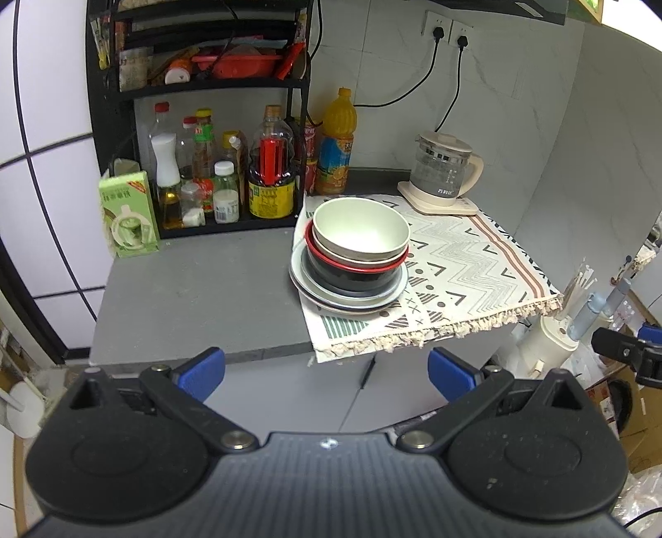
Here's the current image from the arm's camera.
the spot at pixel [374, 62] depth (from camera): 64 centimetres
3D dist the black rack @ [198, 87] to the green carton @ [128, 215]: 27 centimetres
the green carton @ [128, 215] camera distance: 50 centimetres
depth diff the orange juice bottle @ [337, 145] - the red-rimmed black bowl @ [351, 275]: 25 centimetres
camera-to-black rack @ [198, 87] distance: 45 centimetres
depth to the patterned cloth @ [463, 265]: 64 centimetres
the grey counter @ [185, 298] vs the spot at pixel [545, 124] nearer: the grey counter @ [185, 298]
